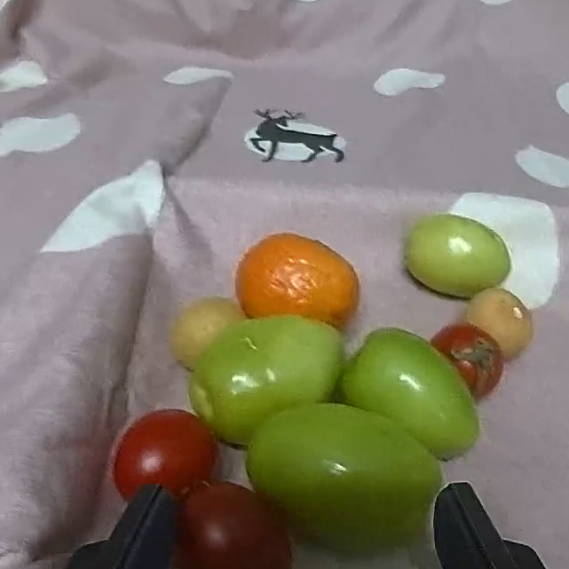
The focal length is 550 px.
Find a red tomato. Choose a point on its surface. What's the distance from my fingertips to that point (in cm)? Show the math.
Where the fingertips would meet: at (306, 494), depth ≈ 13.1 cm
Red tomato: at (167, 448), depth ≈ 13.3 cm
Forward = object depth - fingertip depth = 13.3 - 13.1 = 0.2 cm
Right of the fingertips ≈ -3.5 cm
Down from the fingertips ≈ -1.0 cm
Total distance = sqrt(forward^2 + right^2 + down^2) = sqrt(0.2^2 + (-3.5)^2 + (-1.0)^2) = 3.6 cm
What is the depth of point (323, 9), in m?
0.474
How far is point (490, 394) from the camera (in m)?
0.192
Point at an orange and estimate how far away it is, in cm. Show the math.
Pixel: (290, 272)
Edges: (236, 271), (358, 285)
Size in the image = sqrt((358 - 236)^2 + (285 - 271)^2) = 123 px
Actual size ≈ 4.3 cm
Distance from the camera = focal length * actual size / size in the image = 550 * 4.3 / 123 = 19.2 cm
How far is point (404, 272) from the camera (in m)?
0.241
